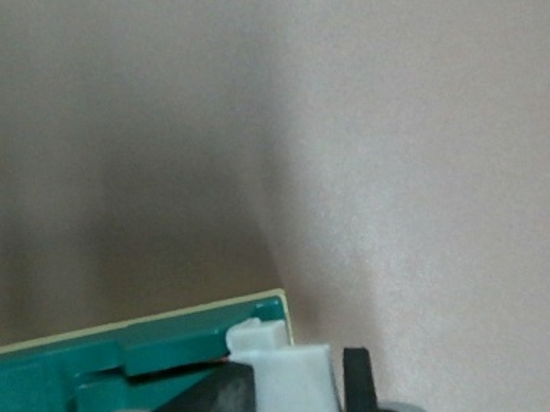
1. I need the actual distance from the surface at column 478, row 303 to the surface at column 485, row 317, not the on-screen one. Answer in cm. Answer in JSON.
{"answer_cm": 0.6}
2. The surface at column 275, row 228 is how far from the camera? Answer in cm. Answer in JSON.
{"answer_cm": 20.9}
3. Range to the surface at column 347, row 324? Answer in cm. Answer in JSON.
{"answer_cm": 20.8}
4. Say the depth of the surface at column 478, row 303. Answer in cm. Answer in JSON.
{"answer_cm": 20.9}
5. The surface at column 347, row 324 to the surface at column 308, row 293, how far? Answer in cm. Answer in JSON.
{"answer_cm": 1.9}
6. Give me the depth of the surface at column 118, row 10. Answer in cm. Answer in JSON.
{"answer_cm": 21.1}
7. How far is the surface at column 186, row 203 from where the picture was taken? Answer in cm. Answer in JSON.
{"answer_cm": 20.9}
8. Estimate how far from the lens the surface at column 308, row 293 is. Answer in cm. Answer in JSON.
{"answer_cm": 20.8}
